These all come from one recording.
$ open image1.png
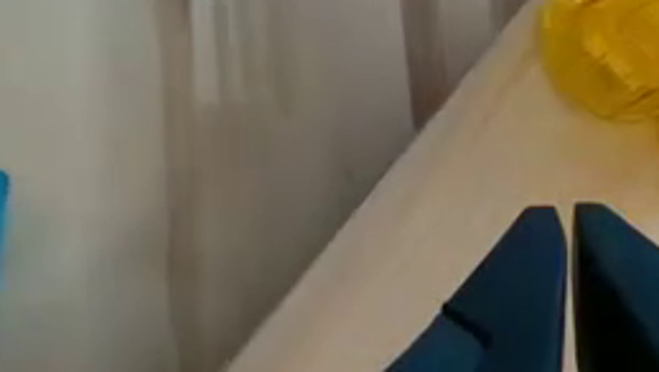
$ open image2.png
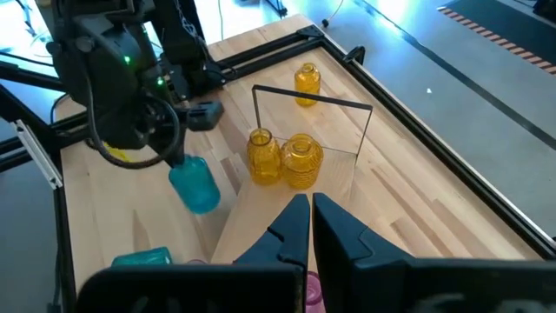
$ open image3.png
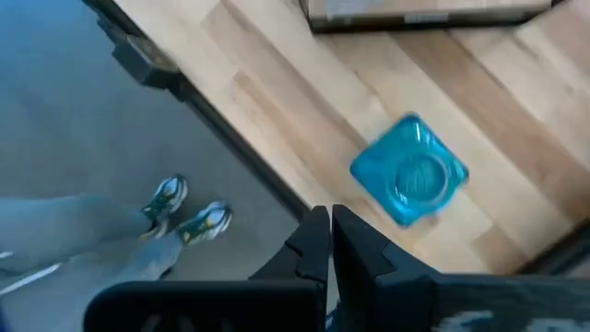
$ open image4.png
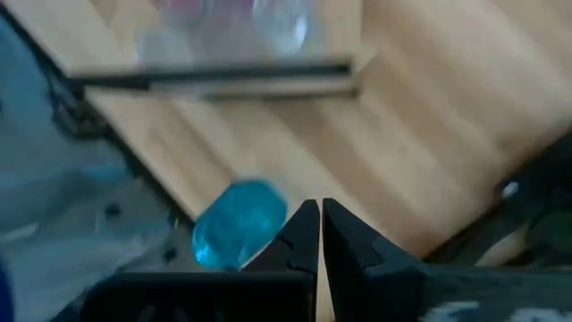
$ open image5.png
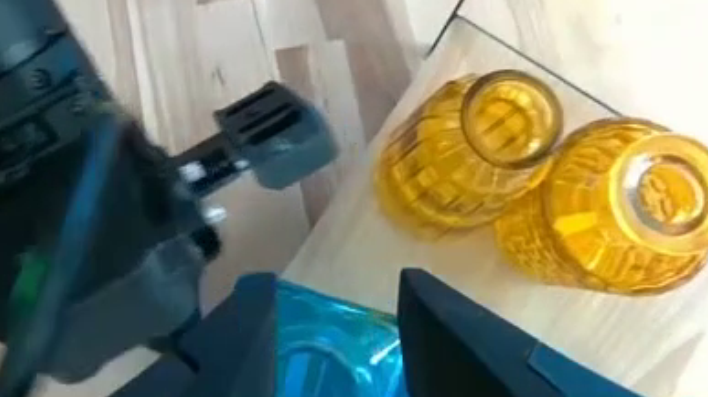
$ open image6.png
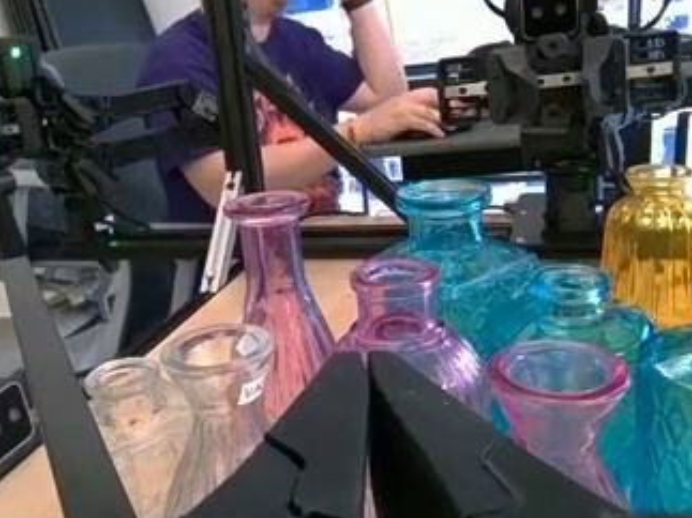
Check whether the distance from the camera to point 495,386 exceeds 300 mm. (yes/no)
No
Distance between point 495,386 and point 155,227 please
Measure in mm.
799 mm
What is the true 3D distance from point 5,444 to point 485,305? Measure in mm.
326 mm
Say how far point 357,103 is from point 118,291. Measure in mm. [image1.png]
114 mm
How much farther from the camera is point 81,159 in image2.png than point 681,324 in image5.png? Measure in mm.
312 mm
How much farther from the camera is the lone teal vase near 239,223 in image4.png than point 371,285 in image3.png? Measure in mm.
216 mm
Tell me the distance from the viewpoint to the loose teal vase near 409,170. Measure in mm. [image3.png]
206 mm
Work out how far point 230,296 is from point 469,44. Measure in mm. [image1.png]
148 mm
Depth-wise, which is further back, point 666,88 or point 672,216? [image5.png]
Point 666,88
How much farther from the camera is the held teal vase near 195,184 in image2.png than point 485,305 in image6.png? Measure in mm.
124 mm
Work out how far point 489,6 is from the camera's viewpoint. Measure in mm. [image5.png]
394 mm
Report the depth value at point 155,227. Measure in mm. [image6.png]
936 mm
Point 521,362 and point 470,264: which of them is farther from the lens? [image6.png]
Point 470,264
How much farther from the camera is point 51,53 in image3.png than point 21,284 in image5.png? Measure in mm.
887 mm
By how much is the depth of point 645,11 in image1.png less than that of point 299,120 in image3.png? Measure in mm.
65 mm
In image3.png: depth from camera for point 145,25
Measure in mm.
344 mm
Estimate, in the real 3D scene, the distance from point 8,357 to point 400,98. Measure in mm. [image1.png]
169 mm
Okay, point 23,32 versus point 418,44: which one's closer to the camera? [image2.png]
Point 418,44
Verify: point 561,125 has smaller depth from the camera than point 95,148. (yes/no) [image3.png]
Yes
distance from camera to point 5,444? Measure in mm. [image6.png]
440 mm
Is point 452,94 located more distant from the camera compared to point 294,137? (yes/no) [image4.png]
No
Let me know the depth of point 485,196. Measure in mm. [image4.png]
305 mm
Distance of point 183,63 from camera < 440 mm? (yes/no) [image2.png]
No
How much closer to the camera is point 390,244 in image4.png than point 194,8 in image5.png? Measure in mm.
304 mm
